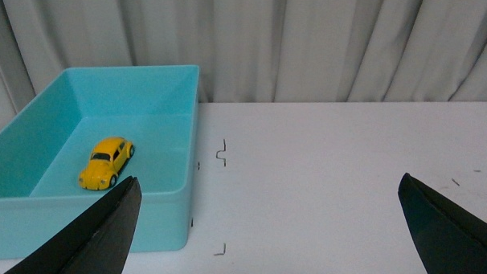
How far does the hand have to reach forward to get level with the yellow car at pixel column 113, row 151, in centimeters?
Around 28.5 cm forward.
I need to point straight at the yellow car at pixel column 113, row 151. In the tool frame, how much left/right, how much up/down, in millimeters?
To line the gripper up with the yellow car at pixel column 113, row 151 in its own frame, it should move 180 mm left and 204 mm down.
